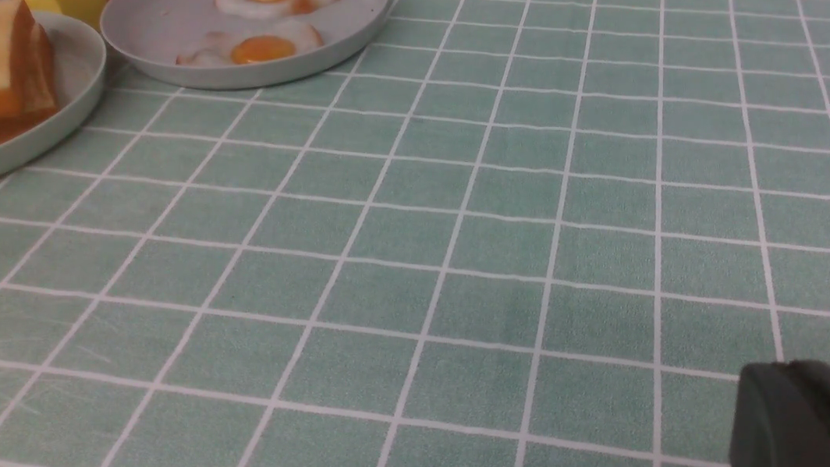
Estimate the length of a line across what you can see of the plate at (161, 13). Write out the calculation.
Actual size ~ 18.1 cm
Edge pixels: (101, 21), (384, 21)
Apparent size = 384 - 101 = 283 px
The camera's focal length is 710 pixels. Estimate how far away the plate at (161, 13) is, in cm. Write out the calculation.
Depth = focal length * actual size / apparent size = 710 * 18.1 / 283 = 45.4 cm
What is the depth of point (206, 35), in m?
0.456
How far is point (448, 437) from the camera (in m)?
0.258
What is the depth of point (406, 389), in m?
0.273
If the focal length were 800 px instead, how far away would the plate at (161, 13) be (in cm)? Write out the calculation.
Depth = focal length * actual size / apparent size = 800 * 18.1 / 283 = 51.2 cm
